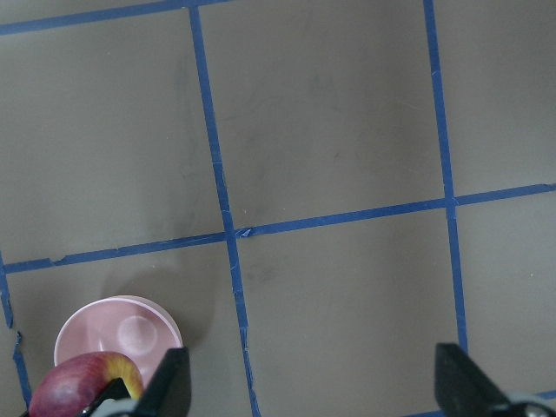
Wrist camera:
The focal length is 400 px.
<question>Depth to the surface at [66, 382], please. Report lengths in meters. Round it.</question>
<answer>approximately 0.28 meters</answer>
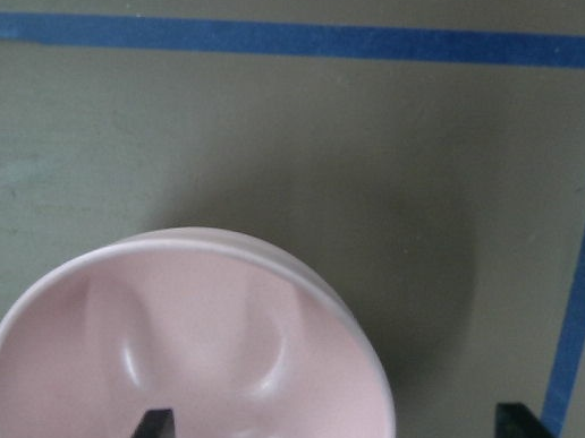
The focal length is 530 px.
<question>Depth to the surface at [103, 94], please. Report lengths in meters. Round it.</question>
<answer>approximately 0.18 meters</answer>
